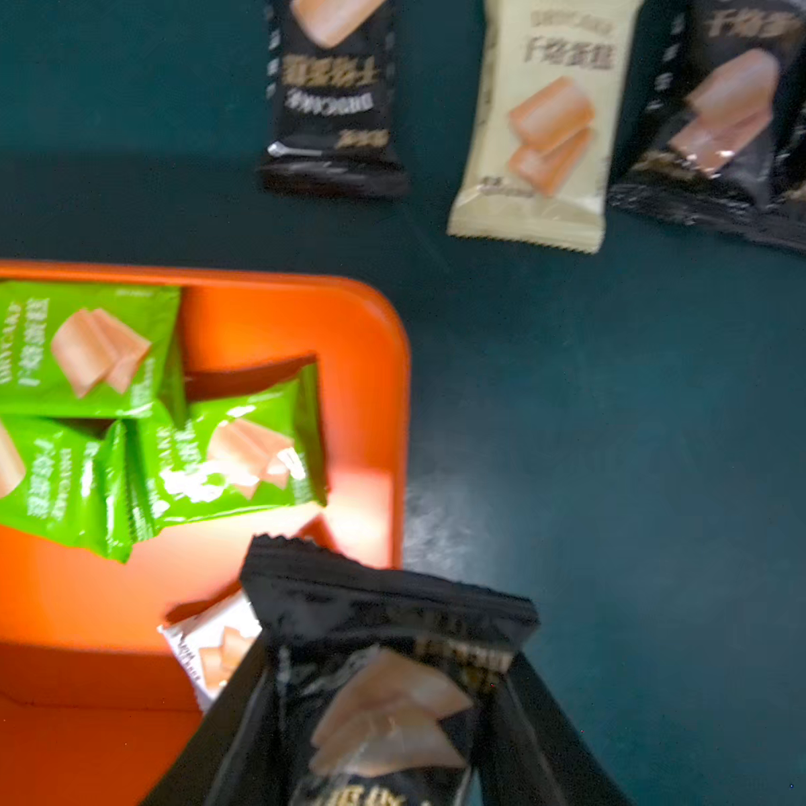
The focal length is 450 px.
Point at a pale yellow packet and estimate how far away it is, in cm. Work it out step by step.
Location: (557, 46)
Opposite edges: (477, 106), (614, 128)
Apparent span = sqrt((614 - 477)^2 + (128 - 106)^2) = 139 px
Real span ≈ 4.8 cm
Depth = focal length * real span / apparent span = 450 * 4.8 / 139 = 15.5 cm
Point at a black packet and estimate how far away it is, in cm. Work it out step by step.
Location: (329, 155)
Opposite edges: (269, 99), (393, 99)
Apparent span = 393 - 269 = 124 px
Real span ≈ 4.3 cm
Depth = focal length * real span / apparent span = 450 * 4.3 / 124 = 15.6 cm
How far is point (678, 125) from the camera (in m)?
0.150
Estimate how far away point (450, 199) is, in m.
0.173
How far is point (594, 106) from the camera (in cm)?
15.4
